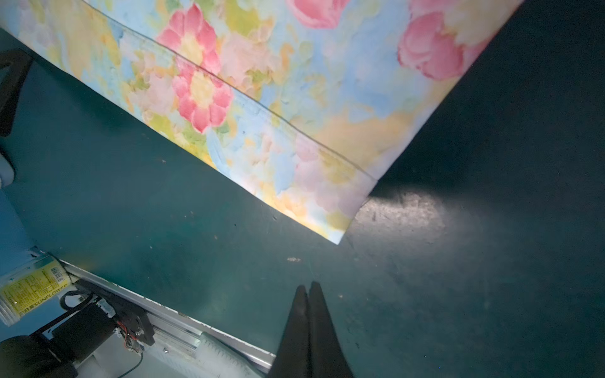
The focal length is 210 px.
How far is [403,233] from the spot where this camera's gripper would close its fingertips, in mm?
69

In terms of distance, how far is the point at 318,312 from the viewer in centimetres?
8.0

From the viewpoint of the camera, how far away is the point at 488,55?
8.4 centimetres

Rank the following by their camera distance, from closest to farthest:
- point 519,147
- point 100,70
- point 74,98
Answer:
point 519,147 → point 100,70 → point 74,98

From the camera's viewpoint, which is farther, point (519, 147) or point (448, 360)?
point (448, 360)

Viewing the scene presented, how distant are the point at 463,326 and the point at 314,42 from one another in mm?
172

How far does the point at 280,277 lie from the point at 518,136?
0.169 meters

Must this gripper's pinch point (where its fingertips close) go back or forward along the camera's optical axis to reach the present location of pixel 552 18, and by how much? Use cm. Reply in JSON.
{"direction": "back", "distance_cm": 2.0}

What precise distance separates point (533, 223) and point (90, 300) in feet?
1.890

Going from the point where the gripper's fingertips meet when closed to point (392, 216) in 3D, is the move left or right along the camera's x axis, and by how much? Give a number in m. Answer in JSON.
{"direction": "right", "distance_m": 0.052}

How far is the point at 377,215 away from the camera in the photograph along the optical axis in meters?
0.126

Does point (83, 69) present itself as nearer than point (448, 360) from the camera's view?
No

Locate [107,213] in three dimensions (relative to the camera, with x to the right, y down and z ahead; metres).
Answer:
(-0.243, 0.037, 0.265)

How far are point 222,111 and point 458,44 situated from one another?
0.122 metres

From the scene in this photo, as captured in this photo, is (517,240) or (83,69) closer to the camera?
(517,240)

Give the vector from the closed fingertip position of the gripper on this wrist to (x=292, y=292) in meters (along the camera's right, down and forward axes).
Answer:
(-0.008, 0.037, 0.084)

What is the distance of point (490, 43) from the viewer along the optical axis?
83mm

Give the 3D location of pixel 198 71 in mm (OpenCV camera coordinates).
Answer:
(-64, -63, 130)

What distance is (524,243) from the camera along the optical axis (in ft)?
0.333

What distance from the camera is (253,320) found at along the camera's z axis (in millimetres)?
217

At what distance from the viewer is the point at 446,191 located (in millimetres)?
107

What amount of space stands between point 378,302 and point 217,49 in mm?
181

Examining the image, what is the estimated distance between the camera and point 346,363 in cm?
6.2

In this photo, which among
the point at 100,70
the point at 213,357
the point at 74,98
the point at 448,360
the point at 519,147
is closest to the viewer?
the point at 519,147

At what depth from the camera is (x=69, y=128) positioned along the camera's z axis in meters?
0.230

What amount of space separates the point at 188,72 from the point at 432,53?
13.3cm

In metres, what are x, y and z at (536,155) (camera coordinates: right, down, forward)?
(0.099, -0.010, 0.089)
